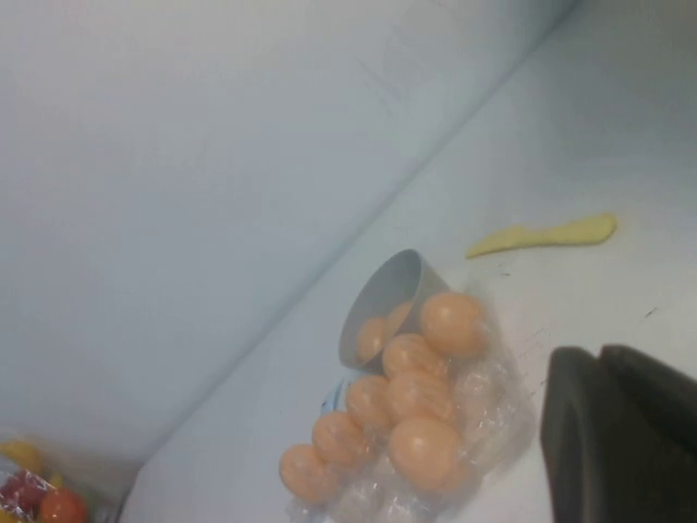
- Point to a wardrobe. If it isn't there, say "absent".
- absent
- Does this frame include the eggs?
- Yes
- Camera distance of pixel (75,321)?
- 38.8 inches
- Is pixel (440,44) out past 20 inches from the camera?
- Yes
